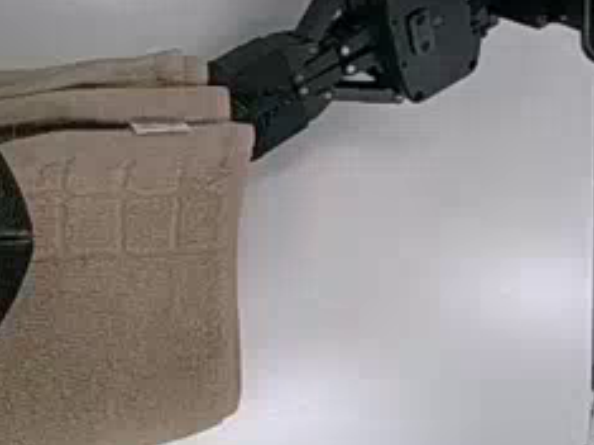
Q: What's nearer the camera in this picture, the point at (420, 375) or the towel located at (115, 302)?
A: It looks like the towel located at (115, 302) is nearer.
Q: How far does the camera sit from the point at (178, 97)?
A: That's 25.1 centimetres.
Q: please estimate depth for the point at (345, 69)
A: It's 29.9 centimetres away.
Q: Does the point at (79, 408) sit beyond the 19 centimetres mark from the camera?
A: yes
Q: How far away from the viewer does the point at (198, 271) sit?
A: Its depth is about 28.5 centimetres.
Q: Estimate the real-world distance between the point at (79, 408) and the point at (178, 97).
A: I'd say 15.7 centimetres.
Q: Depth check: is the point at (355, 183) in front of the point at (575, 377) from the camera's point of view?
A: yes
